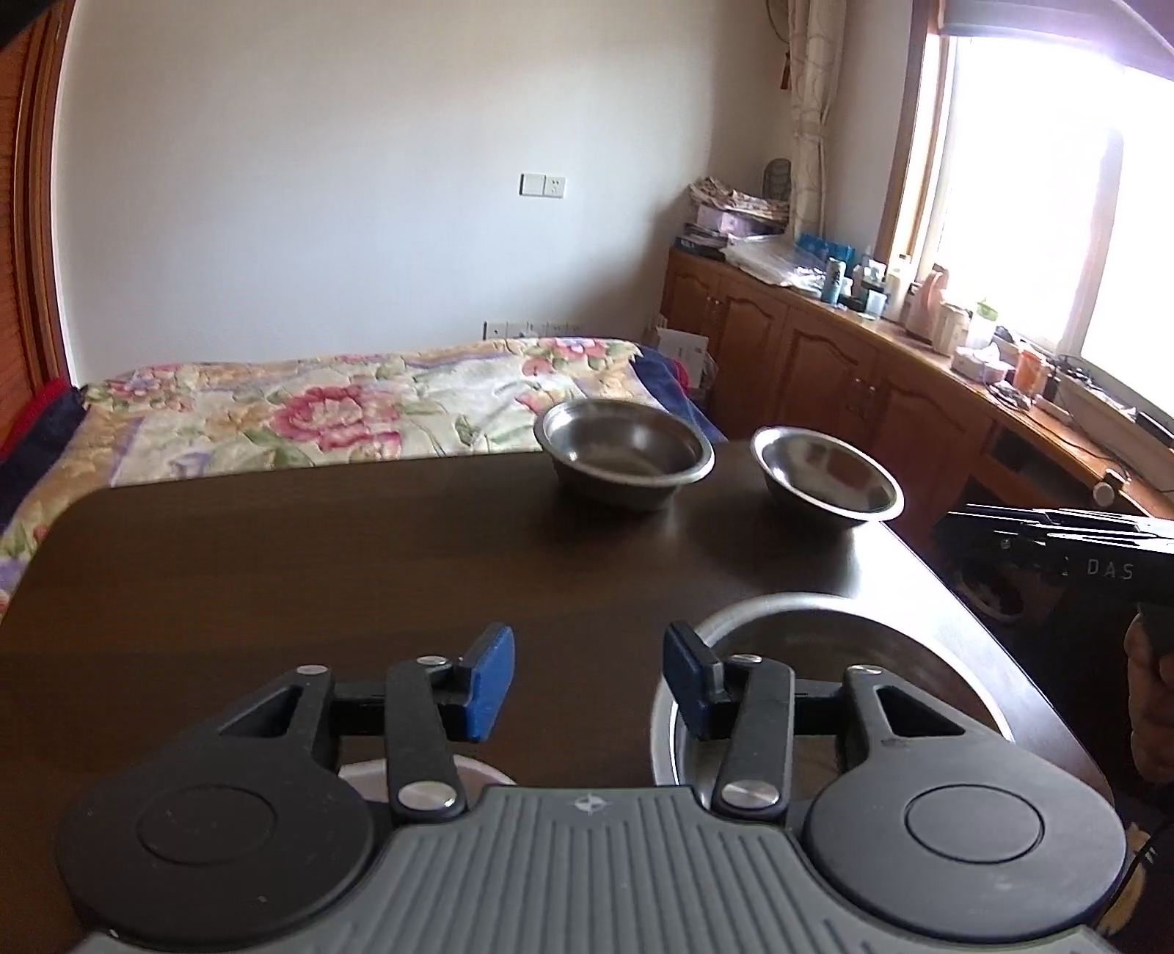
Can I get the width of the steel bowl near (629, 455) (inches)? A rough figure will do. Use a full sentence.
To fit around the steel bowl near (629, 455), the fingers should spread 5 inches.
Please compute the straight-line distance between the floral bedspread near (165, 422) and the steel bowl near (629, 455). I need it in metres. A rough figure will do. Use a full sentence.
Measured in 3D, the distance from the floral bedspread near (165, 422) to the steel bowl near (629, 455) is 0.96 metres.
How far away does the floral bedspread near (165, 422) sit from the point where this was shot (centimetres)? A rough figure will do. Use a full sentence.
In this image, the depth of the floral bedspread near (165, 422) is roughly 82 centimetres.
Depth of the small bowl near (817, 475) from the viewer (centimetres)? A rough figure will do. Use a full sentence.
The range from the camera to the small bowl near (817, 475) is 45 centimetres.
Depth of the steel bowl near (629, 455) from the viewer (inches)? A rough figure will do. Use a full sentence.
The steel bowl near (629, 455) is at a depth of 17 inches.
